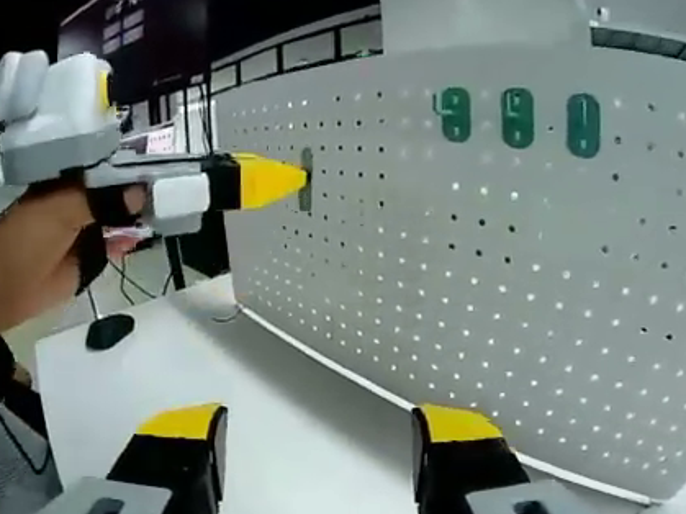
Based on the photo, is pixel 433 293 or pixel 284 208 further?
pixel 284 208

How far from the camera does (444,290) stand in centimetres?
30.7

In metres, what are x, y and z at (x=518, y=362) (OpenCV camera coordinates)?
(0.156, 0.093, 0.269)

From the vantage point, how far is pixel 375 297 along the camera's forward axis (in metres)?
0.37

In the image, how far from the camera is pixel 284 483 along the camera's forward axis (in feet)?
0.91

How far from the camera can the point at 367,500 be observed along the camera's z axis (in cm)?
26.1

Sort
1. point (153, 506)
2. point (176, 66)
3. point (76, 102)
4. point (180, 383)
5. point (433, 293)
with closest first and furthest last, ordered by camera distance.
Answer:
1. point (153, 506)
2. point (76, 102)
3. point (433, 293)
4. point (180, 383)
5. point (176, 66)

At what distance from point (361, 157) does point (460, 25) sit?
272.2 cm

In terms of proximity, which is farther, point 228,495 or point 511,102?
point 228,495

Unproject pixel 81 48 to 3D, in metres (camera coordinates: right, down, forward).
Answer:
(-0.694, -0.565, 0.602)

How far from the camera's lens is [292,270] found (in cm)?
45.9

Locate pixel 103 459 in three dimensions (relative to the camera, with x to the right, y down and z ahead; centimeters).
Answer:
(-25.3, 22.6, 26.2)

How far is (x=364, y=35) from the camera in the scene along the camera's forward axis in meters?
3.34

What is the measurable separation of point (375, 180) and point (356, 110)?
72mm

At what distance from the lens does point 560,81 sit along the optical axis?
185mm

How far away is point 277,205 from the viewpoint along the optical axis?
17.44 inches

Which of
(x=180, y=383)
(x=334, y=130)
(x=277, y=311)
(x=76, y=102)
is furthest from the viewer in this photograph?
(x=277, y=311)

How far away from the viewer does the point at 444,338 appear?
319mm

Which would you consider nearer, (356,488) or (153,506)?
(153,506)

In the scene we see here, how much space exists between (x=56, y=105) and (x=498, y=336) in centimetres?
35.3

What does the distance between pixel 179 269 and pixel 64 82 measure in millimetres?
894

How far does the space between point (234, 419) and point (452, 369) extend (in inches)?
9.71

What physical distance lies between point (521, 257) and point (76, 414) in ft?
1.72
